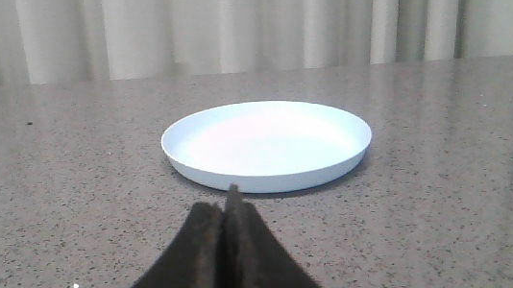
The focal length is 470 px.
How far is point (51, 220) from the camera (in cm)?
33.8
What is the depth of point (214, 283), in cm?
8.0
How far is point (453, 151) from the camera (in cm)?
40.6
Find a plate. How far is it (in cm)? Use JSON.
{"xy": [264, 147], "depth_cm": 44.1}
